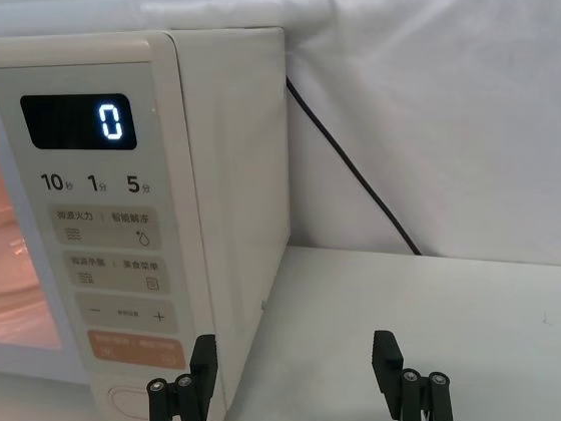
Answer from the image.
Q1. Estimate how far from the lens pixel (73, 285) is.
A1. Pixel (73, 285) sits about 8.3 inches away.

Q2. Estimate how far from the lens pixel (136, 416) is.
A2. Pixel (136, 416) sits about 9.8 inches away.

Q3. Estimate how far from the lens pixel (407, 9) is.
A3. Pixel (407, 9) sits about 14.4 inches away.

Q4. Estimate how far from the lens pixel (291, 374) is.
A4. Pixel (291, 374) sits about 12.5 inches away.

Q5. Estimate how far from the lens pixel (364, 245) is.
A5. Pixel (364, 245) sits about 19.5 inches away.

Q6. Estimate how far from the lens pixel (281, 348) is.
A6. Pixel (281, 348) sits about 13.6 inches away.

